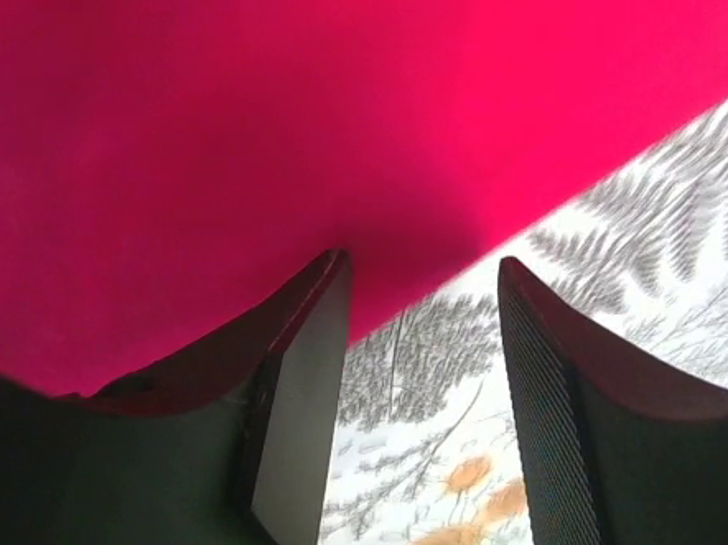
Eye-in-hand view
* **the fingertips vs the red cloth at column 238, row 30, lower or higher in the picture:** lower
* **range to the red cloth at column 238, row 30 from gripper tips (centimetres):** 7
